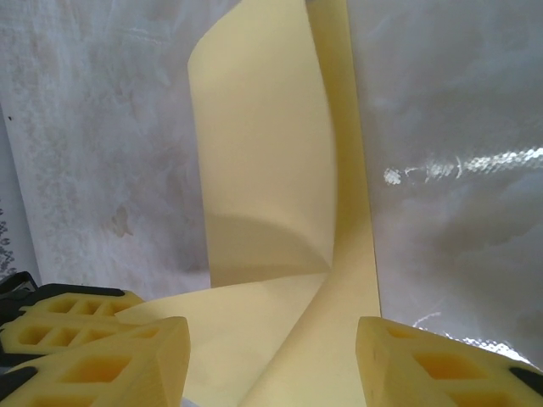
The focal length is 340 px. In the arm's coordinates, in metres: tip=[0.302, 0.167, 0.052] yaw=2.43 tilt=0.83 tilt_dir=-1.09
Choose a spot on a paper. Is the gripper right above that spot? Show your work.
Paper: at (265, 131)
Spot straight below the gripper: (360, 285)
Offset right in the image ≈ -0.047 m
Offset up in the image ≈ 0.059 m
Image right, in the arm's axes = (cos(yaw), sin(yaw)) = (cos(2.43), sin(2.43)) = (-0.757, 0.653)
Image up, in the arm's axes = (-sin(yaw), cos(yaw)) = (-0.653, -0.757)
Move = offset right × image right + offset up × image up = -0.047 × (-0.757, 0.653) + 0.059 × (-0.653, -0.757) = (-0.003, -0.075) m
Goal = tip + move = (0.302, 0.167) + (-0.003, -0.075) = (0.299, 0.092) m
Distance to move = √((-0.003)² + (-0.075)²) = 0.075 m
Lined up (within 0.02 m)? 0.075 ≥ 0.02, so no
